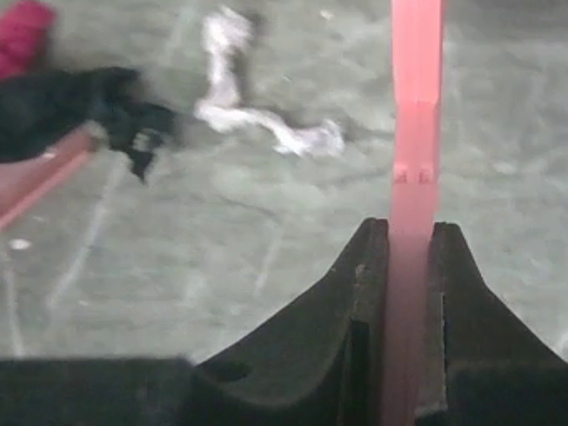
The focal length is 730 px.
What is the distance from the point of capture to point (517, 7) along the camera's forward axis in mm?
283

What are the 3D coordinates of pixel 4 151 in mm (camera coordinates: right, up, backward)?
(-108, 26, -314)

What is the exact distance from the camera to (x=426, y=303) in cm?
10.0

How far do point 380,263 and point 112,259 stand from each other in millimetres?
255

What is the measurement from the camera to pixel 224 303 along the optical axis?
35.3 centimetres

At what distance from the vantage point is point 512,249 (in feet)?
1.056

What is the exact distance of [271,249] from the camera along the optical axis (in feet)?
1.113

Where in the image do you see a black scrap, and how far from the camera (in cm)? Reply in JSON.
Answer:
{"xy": [54, 112], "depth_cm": 30.8}

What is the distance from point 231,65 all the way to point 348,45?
50 millimetres

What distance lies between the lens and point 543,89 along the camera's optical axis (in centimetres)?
29.3

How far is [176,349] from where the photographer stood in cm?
36.5

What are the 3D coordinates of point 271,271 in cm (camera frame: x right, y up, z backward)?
(-0.4, -2.6, -34.3)

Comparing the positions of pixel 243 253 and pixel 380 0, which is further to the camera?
pixel 243 253

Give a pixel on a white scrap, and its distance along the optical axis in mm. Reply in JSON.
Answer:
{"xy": [224, 111], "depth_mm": 318}

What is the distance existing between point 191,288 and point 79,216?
0.190ft

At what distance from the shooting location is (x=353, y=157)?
0.318 metres

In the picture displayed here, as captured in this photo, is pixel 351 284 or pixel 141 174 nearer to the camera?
pixel 351 284

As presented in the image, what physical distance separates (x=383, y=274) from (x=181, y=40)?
0.224 metres
